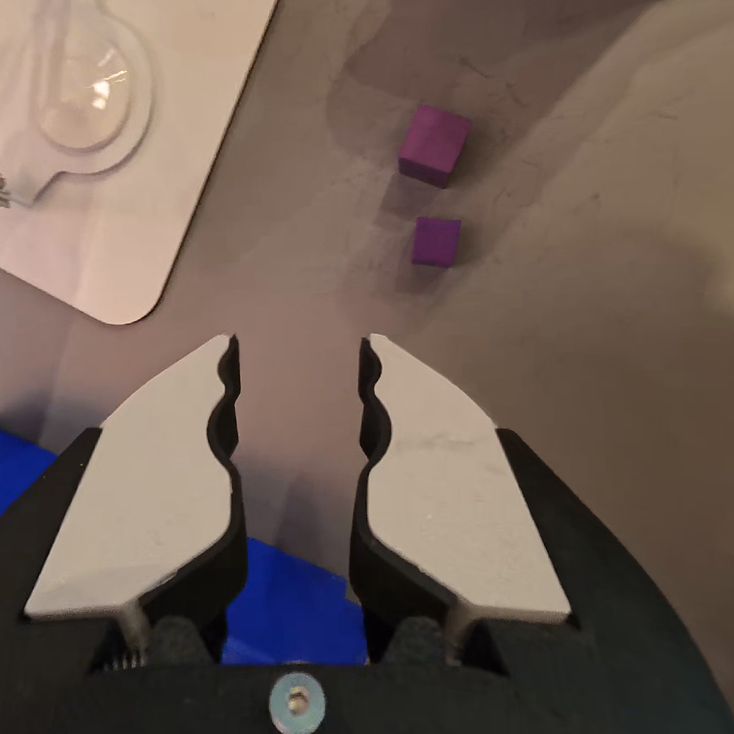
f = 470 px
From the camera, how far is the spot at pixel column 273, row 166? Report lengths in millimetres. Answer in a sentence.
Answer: The depth of the spot at pixel column 273, row 166 is 252 millimetres.
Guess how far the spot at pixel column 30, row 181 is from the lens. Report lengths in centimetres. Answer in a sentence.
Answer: From the viewpoint of this photo, the spot at pixel column 30, row 181 is 25.2 centimetres away.
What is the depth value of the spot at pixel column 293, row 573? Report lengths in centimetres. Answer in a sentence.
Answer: The z-distance from the camera to the spot at pixel column 293, row 573 is 24.8 centimetres.
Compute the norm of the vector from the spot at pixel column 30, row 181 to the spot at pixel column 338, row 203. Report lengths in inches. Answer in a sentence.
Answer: The spot at pixel column 30, row 181 and the spot at pixel column 338, row 203 sit about 7.2 inches from each other.
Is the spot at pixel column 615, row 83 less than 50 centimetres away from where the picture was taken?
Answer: Yes.
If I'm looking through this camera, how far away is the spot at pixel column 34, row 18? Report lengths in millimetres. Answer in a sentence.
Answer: Seen from the camera, the spot at pixel column 34, row 18 lies at a depth of 244 millimetres.
